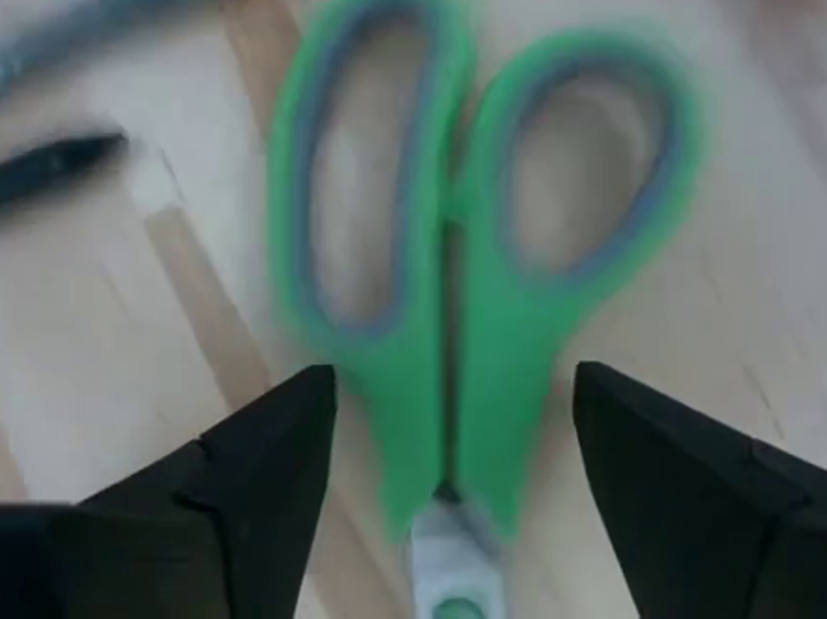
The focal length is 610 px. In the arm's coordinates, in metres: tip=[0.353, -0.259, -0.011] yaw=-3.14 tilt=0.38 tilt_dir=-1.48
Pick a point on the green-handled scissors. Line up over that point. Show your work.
Green-handled scissors: pixel (524, 303)
Where the gripper would land: (458, 394)
Offset right in the picture ≈ 0.009 m
Offset up in the picture ≈ 0.016 m
Picture right, in the arm's axes = (cos(yaw), sin(yaw)) = (cos(-3.14), sin(-3.14)) = (-1.000, -0.002)
Picture up, in the arm's axes = (-sin(yaw), cos(yaw)) = (0.002, -1.000)
Move = offset right × picture right + offset up × picture up = 0.009 × (-1.000, -0.002) + 0.016 × (0.002, -1.000) = (-0.009, -0.016) m
Target = tip + move = (0.353, -0.259) + (-0.009, -0.016) = (0.344, -0.275) m
Distance to move = √((-0.009)² + (-0.016)²) = 0.018 m
Lined up before moving (within 0.02 m)? 0.018 < 0.02, so yes
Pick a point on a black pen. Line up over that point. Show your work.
Black pen: pixel (47, 169)
Where the gripper would land: (458, 394)
Offset right in the picture ≈ -0.069 m
Offset up in the picture ≈ 0.039 m
Picture right, in the arm's axes = (cos(yaw), sin(yaw)) = (cos(-3.14), sin(-3.14)) = (-1.000, -0.002)
Picture up, in the arm's axes = (-sin(yaw), cos(yaw)) = (0.002, -1.000)
Move = offset right × picture right + offset up × picture up = -0.069 × (-1.000, -0.002) + 0.039 × (0.002, -1.000) = (0.069, -0.039) m
Target = tip + move = (0.353, -0.259) + (0.069, -0.039) = (0.422, -0.298) m
Distance to move = √(0.069² + (-0.039)²) = 0.079 m
Lined up before moving (within 0.02 m)? 0.079 ≥ 0.02, so no
